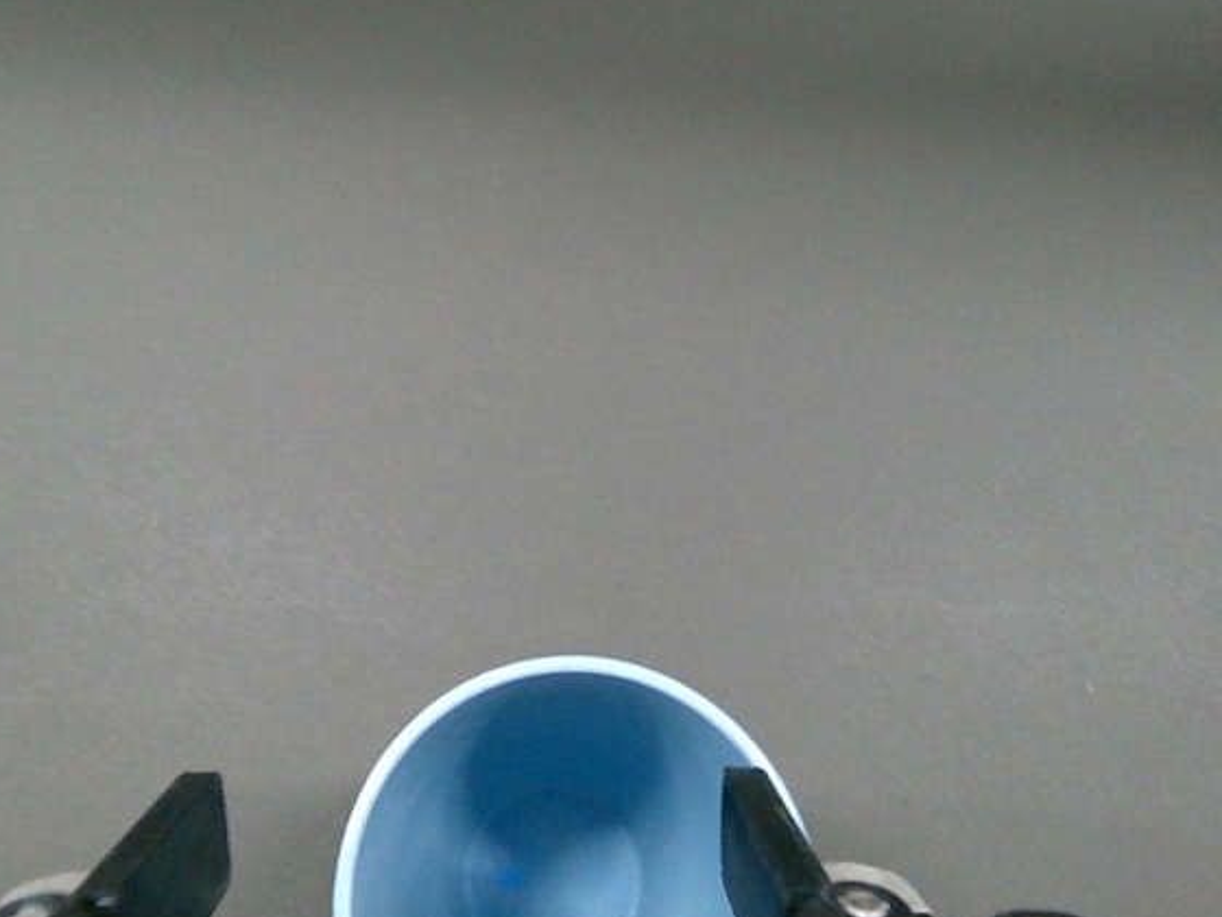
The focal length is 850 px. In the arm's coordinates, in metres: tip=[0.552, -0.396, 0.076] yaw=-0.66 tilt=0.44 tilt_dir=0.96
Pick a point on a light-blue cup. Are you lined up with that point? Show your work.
Light-blue cup: pixel (531, 872)
Spot straight below the gripper: (499, 823)
Error right in the image ≈ 0.008 m
Error up in the image ≈ -0.012 m
Image right, in the arm's axes = (cos(yaw), sin(yaw)) = (cos(-0.66), sin(-0.66)) = (0.790, -0.613)
Image up, in the arm's axes = (-sin(yaw), cos(yaw)) = (0.613, 0.790)
Move = error right · image right + error up · image up = 0.008 · (0.790, -0.613) + (-0.012) · (0.613, 0.790) = (-0.001, -0.014) m
Target = tip + move = (0.552, -0.396) + (-0.001, -0.014) = (0.551, -0.410) m
Length of the move = √((-0.001)² + (-0.014)²) = 0.014 m
Lined up (within 0.02 m)? 0.014 < 0.02, so yes
